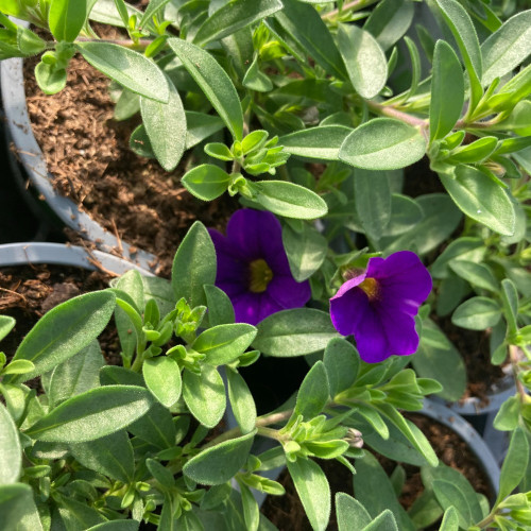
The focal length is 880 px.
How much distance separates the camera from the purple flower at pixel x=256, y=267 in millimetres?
About 288 mm
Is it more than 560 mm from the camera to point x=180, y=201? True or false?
False
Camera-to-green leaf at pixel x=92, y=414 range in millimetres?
About 210 mm
